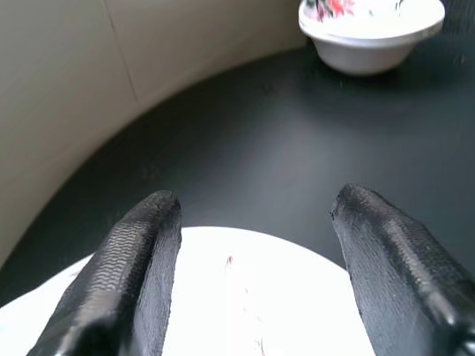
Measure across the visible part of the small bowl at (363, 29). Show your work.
True size ≈ 12.0 cm
Edges: (304, 34), (443, 23)
Apparent size = √((443 - 304)² + (34 - 23)²) = 139 px
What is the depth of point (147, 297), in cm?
6.5
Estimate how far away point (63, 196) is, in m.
0.295
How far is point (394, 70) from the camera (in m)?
0.355
